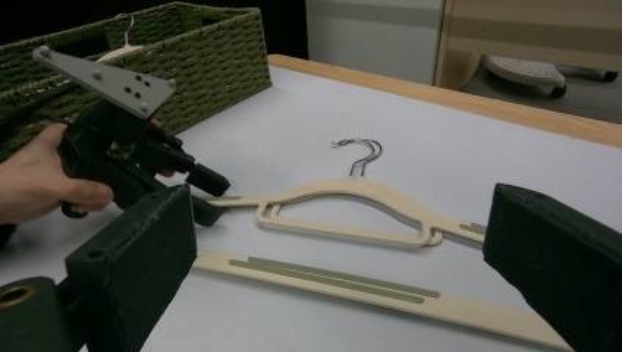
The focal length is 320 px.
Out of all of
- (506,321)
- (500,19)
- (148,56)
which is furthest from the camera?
(500,19)

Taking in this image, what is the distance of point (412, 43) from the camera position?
1452mm

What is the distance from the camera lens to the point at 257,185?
0.343 m

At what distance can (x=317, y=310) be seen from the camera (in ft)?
0.741

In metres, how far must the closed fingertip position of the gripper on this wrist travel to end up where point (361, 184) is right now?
0.212

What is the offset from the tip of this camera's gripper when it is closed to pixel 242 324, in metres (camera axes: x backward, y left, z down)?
(-0.110, 0.056, 0.098)

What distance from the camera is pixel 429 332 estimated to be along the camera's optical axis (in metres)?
0.205

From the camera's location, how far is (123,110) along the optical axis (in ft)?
0.826

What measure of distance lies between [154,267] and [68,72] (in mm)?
225

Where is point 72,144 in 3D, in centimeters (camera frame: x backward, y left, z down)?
(-23.6, 17.7, -2.3)

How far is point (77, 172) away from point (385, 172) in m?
0.274

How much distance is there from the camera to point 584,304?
0.065 m

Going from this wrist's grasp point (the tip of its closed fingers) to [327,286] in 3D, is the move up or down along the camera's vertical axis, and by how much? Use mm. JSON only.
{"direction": "down", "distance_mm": 76}

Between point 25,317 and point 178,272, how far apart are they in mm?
32

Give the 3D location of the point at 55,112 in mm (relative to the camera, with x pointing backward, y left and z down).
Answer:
(-338, 273, -68)

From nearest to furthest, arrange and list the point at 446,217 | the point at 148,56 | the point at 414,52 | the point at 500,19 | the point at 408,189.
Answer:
the point at 446,217, the point at 408,189, the point at 148,56, the point at 500,19, the point at 414,52

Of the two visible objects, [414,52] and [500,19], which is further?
[414,52]

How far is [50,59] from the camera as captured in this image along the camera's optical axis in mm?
220

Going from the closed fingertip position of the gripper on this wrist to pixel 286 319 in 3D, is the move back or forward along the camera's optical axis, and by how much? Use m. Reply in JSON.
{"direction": "forward", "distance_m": 0.111}

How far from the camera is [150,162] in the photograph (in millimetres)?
297

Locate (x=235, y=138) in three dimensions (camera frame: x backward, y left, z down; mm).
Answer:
(-425, 100, -49)

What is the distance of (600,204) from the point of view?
0.893ft

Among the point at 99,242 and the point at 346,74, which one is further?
the point at 346,74

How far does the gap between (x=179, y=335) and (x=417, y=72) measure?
1.554 m

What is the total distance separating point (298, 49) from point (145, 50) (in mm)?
1446

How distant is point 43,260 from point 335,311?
0.271m

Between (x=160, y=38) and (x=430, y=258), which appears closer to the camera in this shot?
(x=430, y=258)
